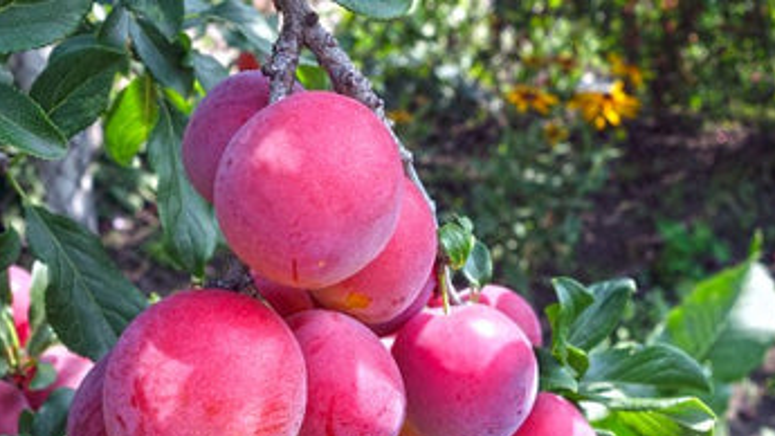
depth reading for the green leaf at (x=180, y=196): 443 mm.
depth reading for the yellow flower at (x=605, y=106): 1307 mm.
depth reading for the surface at (x=86, y=423): 355 mm.
depth reading for the surface at (x=630, y=369): 444 mm.
depth reading for the surface at (x=690, y=12): 1607 mm.
depth reading for the surface at (x=693, y=167): 1547 mm.
line length the yellow flower at (x=605, y=106) to the surface at (x=86, y=423): 1026 mm.
